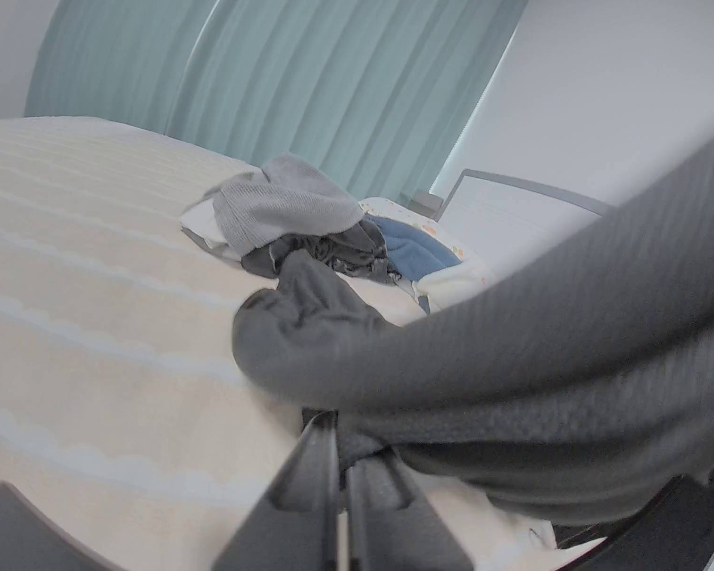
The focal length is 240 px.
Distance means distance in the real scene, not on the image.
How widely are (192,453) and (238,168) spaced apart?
936 mm

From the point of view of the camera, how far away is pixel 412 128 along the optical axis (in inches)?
53.57

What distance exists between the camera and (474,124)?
4.178 ft

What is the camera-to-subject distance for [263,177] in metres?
0.294

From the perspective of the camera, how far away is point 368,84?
1170 millimetres

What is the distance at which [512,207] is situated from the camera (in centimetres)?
83.3

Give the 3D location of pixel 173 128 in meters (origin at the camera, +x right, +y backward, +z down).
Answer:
(-1.083, -1.080, -0.958)

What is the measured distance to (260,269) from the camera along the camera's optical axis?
0.859ft

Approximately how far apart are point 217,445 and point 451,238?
0.805 m

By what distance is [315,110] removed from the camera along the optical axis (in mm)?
1204

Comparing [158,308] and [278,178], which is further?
[278,178]

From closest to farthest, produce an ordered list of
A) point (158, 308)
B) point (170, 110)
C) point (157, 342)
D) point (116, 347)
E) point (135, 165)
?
point (116, 347) < point (157, 342) < point (158, 308) < point (135, 165) < point (170, 110)

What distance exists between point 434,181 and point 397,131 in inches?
16.12

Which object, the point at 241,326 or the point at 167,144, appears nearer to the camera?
the point at 241,326

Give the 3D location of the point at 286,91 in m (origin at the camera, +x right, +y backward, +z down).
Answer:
(-0.382, -1.121, -1.097)

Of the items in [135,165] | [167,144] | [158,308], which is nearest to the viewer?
[158,308]

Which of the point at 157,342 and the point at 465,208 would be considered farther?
the point at 465,208

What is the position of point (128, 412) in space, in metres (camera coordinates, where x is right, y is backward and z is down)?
(-0.121, -0.088, 0.068)

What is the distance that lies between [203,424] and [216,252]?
0.201m

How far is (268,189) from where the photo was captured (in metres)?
0.254

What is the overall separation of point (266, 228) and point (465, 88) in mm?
1756

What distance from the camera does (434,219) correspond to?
131.3cm

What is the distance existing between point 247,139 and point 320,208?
1.328 meters
